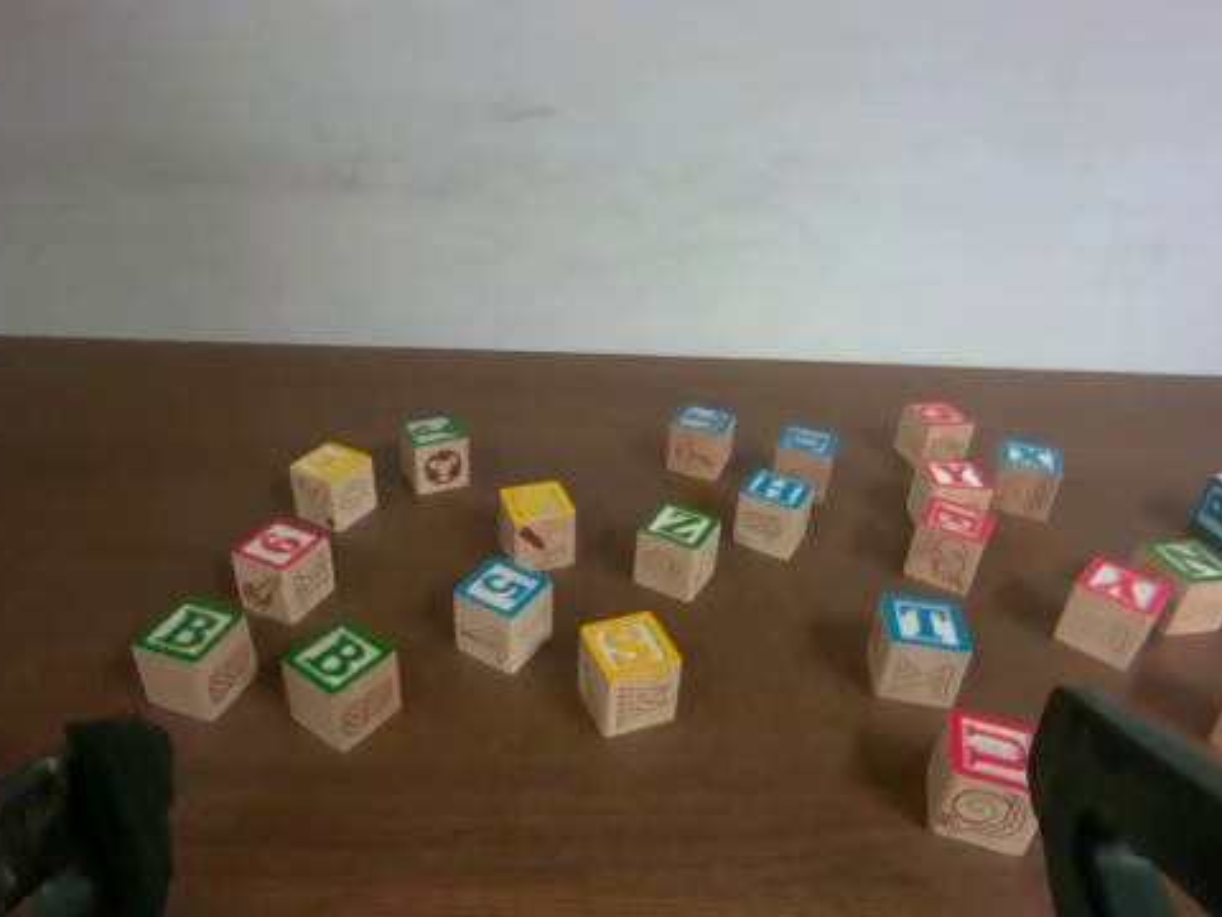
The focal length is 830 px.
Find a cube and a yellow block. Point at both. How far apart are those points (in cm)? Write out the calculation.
Cube: at (194, 650), depth ≈ 29.7 cm
Yellow block: at (630, 645), depth ≈ 30.8 cm
Difference in the image plane ≈ 15.8 cm
Depth difference = 30.8 − 29.7 = 1.1 cm
Straight-line distance = √(difference in the image plane² + depth difference²) = √(15.8² + 1.1²) = 15.8 cm
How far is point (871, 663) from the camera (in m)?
0.337
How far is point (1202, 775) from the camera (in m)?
0.071
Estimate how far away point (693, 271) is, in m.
0.591
